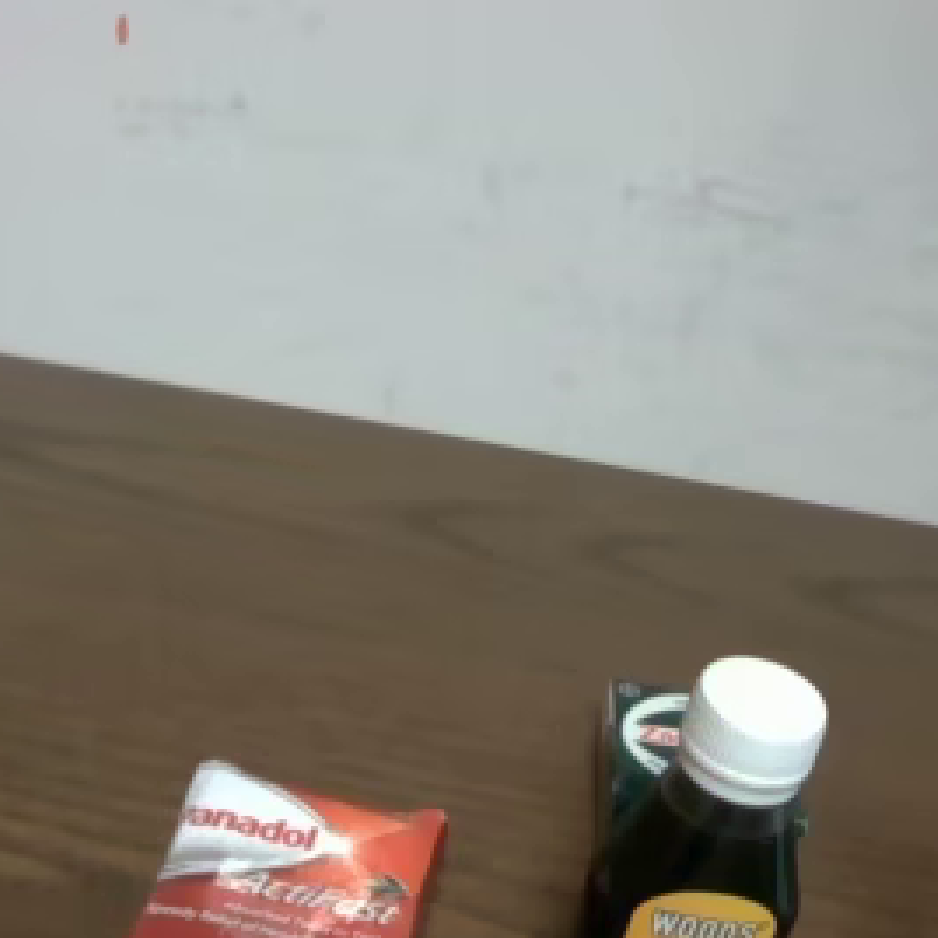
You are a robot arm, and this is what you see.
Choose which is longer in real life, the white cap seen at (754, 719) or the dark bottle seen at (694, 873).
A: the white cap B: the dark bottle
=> B
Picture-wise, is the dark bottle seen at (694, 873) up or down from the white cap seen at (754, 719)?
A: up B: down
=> B
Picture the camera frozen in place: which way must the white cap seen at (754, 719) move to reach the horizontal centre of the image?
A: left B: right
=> A
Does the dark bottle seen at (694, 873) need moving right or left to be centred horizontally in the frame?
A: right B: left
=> B
